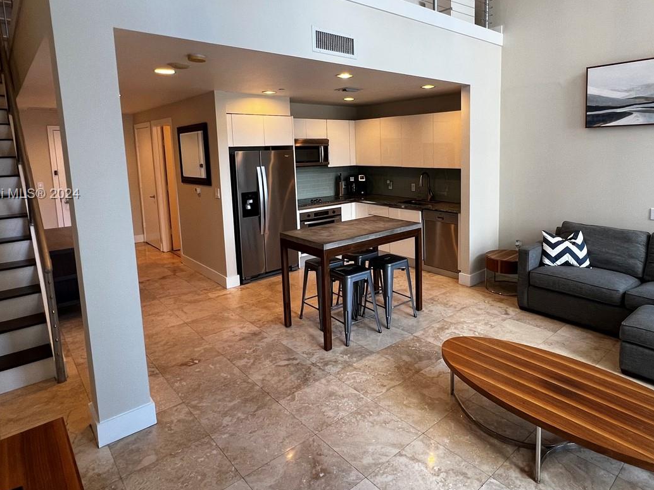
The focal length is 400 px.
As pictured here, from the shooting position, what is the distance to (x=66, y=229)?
562 centimetres

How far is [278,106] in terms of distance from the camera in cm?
516

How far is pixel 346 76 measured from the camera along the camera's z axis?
146 inches

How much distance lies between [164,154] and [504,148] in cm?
531

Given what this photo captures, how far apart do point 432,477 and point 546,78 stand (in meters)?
4.04

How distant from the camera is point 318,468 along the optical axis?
233cm

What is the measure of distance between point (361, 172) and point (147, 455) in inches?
203

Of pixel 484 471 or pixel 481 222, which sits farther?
pixel 481 222

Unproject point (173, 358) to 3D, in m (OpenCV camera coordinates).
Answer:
(-1.22, 0.90, 3.67)

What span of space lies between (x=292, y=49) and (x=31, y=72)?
7.68 feet

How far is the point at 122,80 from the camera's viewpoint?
3890 millimetres

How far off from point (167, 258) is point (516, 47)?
5.96 m

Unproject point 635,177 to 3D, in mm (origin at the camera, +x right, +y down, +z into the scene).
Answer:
(3040, -661, 3461)

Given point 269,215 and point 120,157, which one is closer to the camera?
point 120,157

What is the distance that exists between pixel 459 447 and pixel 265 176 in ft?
12.5

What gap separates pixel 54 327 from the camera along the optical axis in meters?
3.39

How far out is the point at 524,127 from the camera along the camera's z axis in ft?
14.2

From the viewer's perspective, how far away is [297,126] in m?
5.70

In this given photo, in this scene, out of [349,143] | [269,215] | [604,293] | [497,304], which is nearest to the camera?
[604,293]

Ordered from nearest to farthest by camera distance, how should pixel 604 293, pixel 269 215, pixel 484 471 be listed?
pixel 484 471, pixel 604 293, pixel 269 215

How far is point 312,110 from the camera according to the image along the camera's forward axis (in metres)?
6.06

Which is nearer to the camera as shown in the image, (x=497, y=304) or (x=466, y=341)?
(x=466, y=341)

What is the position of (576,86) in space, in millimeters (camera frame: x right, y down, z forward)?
(2665, -1685, 3722)
